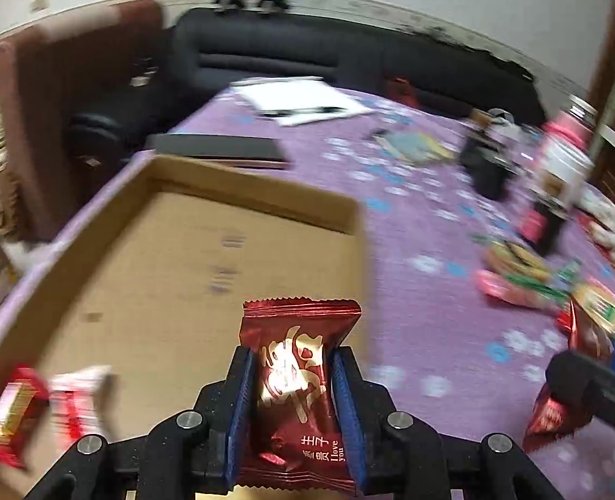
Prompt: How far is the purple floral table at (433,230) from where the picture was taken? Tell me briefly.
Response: 0.335 m or so.

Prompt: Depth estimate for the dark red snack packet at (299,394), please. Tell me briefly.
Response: The depth is 0.100 m.

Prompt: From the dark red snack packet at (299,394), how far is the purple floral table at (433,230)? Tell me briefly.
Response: It comes to 0.280 m.

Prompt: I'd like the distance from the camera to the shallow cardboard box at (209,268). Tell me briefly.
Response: Somewhere near 0.246 m.

